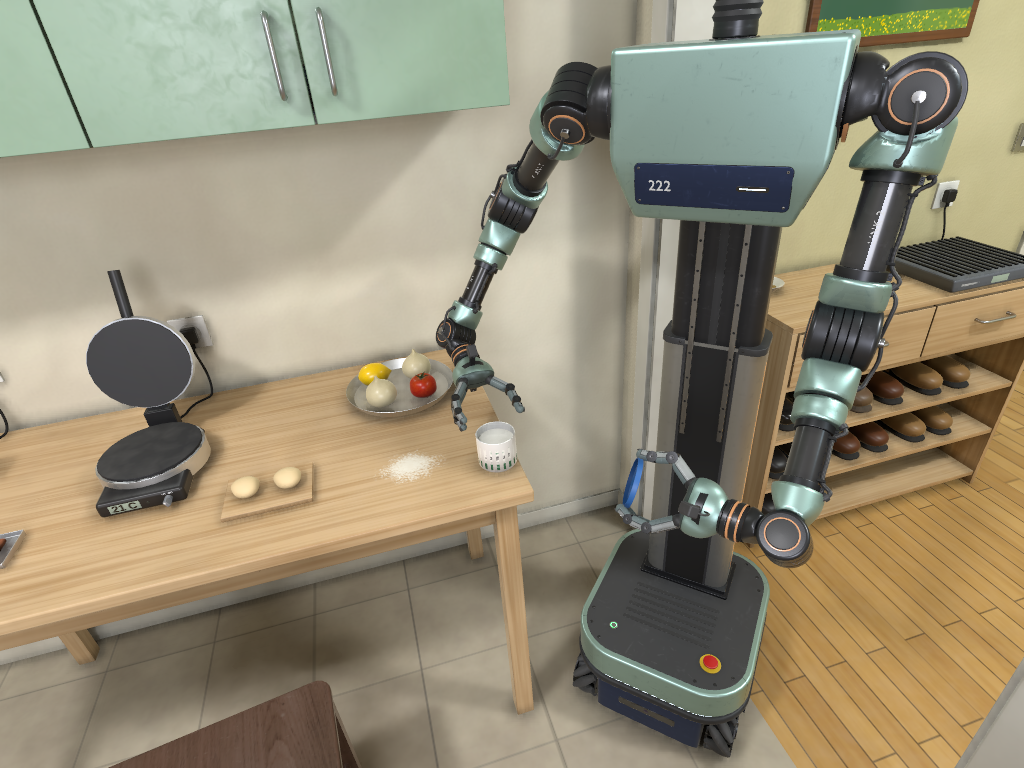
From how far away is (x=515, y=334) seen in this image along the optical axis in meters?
1.719

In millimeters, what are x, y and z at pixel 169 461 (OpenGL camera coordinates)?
(-701, -159, -1184)

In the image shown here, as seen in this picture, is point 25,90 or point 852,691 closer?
point 25,90

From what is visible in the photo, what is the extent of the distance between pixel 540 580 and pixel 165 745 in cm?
110.8

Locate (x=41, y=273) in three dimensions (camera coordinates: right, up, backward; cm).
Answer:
(-106.1, 24.9, -130.4)

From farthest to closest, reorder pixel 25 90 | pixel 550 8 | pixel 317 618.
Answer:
pixel 317 618 → pixel 550 8 → pixel 25 90

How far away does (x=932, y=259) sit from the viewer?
1.779 metres

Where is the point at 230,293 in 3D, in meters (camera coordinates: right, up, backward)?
(-0.700, 0.225, -1.438)

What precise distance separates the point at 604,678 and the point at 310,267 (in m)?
1.262

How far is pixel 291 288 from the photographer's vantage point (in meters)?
1.474

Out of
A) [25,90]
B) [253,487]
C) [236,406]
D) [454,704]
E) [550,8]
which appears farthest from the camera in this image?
[454,704]

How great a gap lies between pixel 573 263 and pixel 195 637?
5.347 feet

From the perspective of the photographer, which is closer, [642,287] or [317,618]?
[642,287]

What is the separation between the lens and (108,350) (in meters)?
1.236

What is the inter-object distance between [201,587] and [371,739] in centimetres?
73.3

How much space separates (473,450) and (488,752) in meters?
0.810

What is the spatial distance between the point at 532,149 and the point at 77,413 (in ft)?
4.319

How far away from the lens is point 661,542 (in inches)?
59.81

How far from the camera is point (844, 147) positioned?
1726mm

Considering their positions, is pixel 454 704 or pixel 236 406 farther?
pixel 454 704

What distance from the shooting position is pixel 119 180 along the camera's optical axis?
4.138ft

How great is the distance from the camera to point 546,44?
4.488 ft

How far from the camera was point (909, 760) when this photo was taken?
53.98 inches
